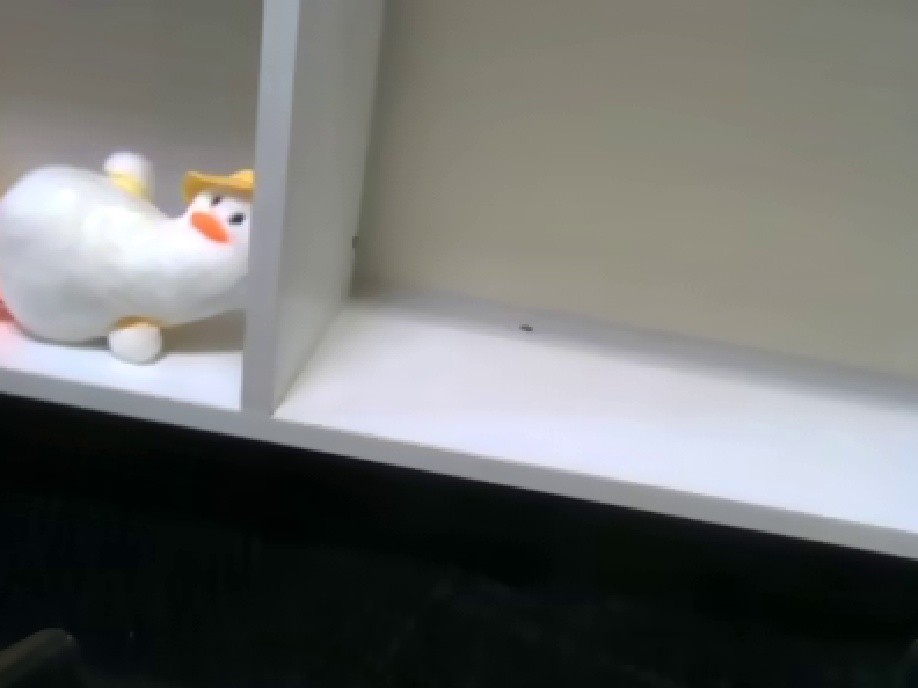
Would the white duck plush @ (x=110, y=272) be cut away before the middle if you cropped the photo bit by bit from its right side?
no
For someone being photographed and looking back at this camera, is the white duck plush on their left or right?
right
